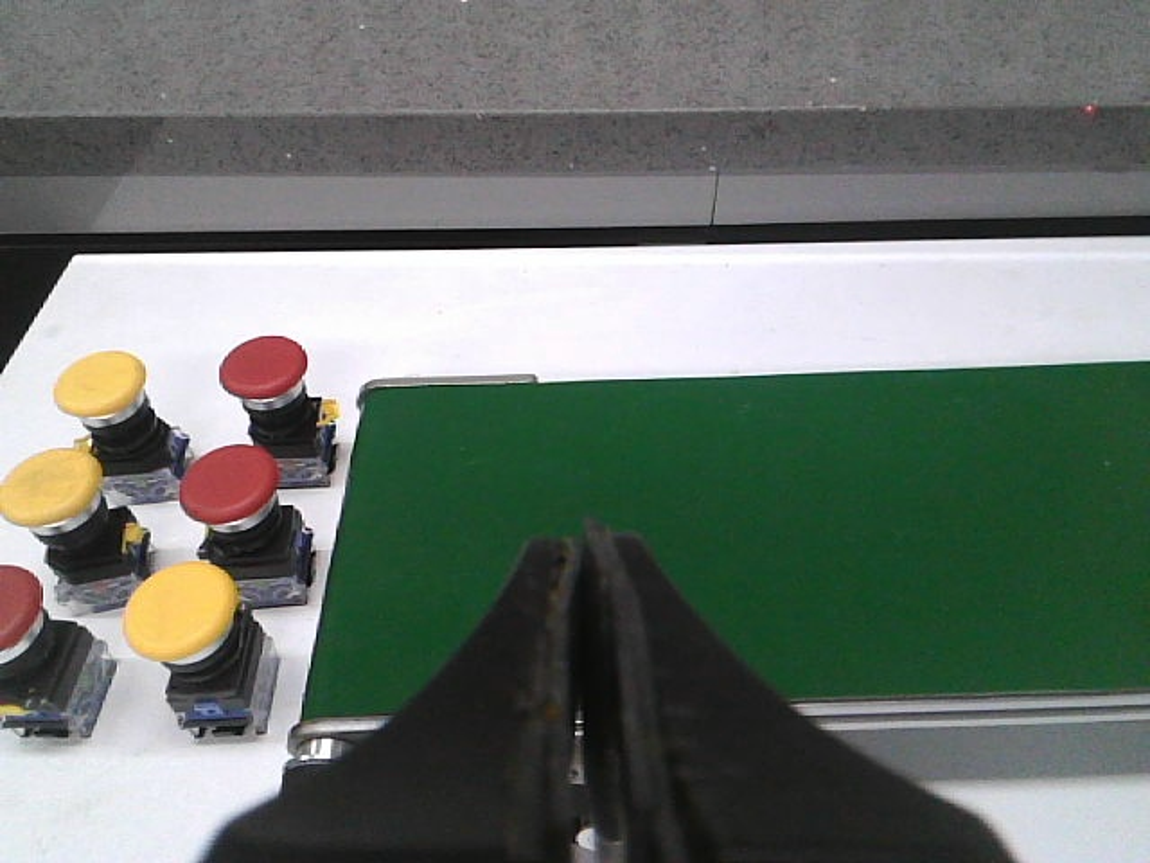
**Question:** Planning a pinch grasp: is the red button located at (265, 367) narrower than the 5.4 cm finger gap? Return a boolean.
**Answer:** true

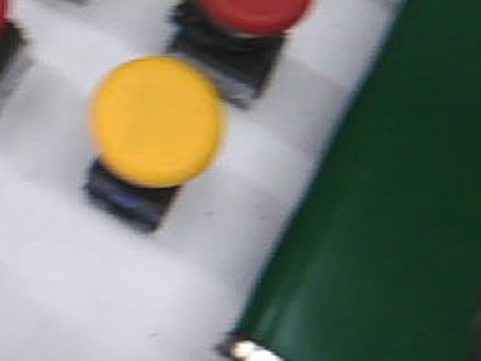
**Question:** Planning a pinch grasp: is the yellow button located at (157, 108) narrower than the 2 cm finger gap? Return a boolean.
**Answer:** false

